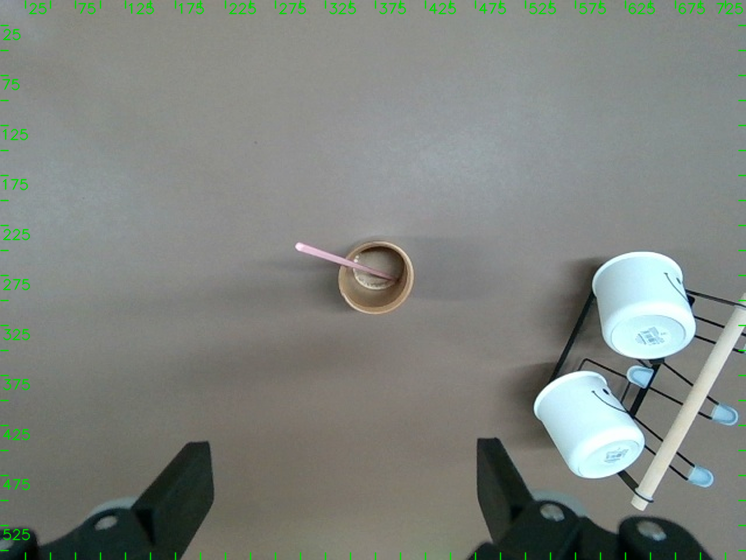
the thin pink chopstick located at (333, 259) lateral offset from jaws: Left: 2.8 centimetres.
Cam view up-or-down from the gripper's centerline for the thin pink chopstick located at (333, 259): Up.
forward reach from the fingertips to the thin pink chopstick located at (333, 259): 29.8 centimetres.
